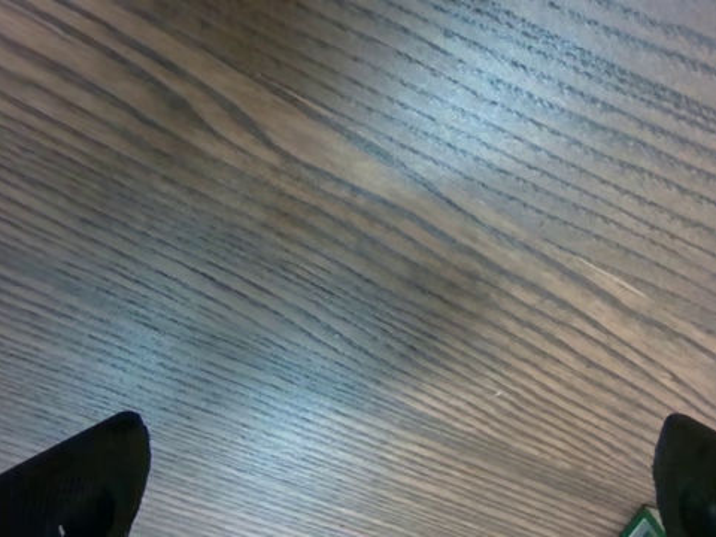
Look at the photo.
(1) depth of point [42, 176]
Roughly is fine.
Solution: The camera is 0.13 meters from point [42, 176].
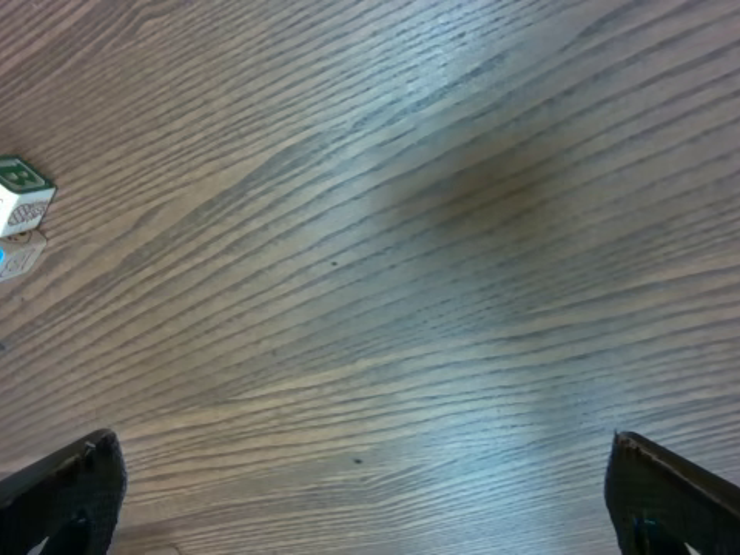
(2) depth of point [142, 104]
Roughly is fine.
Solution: The camera is 0.25 meters from point [142, 104].
